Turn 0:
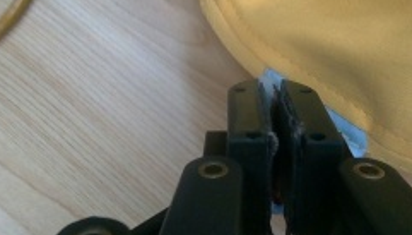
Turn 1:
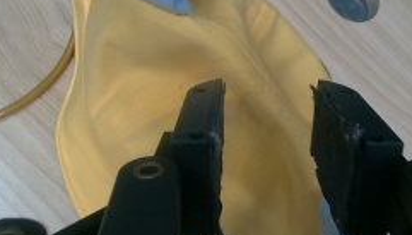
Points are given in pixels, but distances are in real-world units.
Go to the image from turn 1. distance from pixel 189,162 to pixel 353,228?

1.5 in

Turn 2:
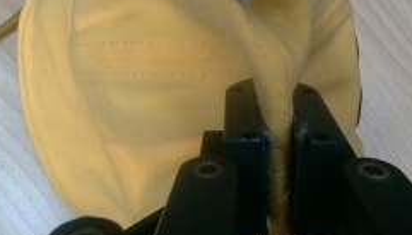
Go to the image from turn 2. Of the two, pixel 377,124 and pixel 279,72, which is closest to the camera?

Pixel 279,72

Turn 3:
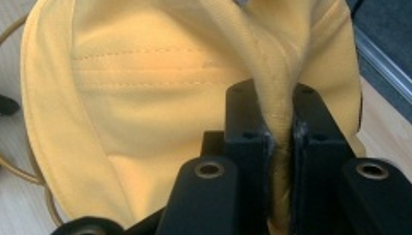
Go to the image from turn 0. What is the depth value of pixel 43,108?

6.4 in

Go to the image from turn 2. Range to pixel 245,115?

3.5 in

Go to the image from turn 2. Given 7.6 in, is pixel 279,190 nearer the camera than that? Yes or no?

Yes

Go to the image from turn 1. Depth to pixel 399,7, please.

12.2 in

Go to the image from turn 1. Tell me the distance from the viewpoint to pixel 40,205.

9.2 in

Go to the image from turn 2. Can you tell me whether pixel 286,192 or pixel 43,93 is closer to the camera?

Pixel 286,192

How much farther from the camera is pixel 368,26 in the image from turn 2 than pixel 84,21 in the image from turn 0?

3.1 in

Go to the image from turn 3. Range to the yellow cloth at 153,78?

5.2 in

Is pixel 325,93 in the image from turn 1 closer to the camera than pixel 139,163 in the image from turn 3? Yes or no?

Yes

